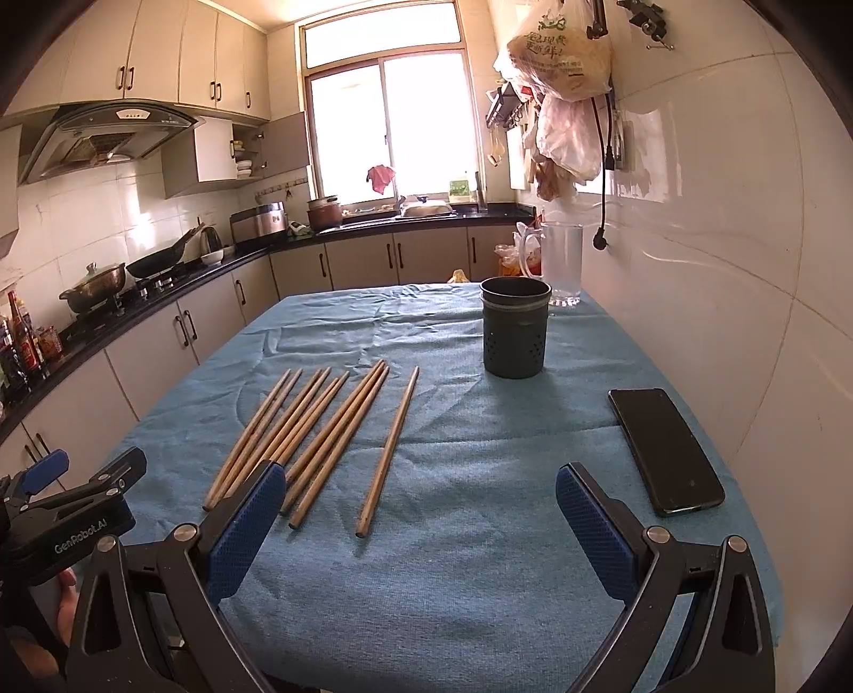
<question>Sorting the dark cup at pixel (513, 301) and the black phone at pixel (680, 477) by pixel x in descending order, which comes first, the black phone at pixel (680, 477) or the dark cup at pixel (513, 301)?</question>
<answer>The black phone.</answer>
<question>Which of the dark cup at pixel (513, 301) or the black phone at pixel (680, 477) has the larger y coordinate if y increases upward in the image?</question>
<answer>The dark cup.</answer>
<question>If the robot grabbed the chopstick at pixel (371, 501) when it meant to grab the dark cup at pixel (513, 301), did it err to the left or right?</question>
<answer>Left.</answer>
<question>To drag the chopstick at pixel (371, 501) away from the black phone at pixel (680, 477), should I pull it rightward in the picture?</question>
<answer>No.</answer>
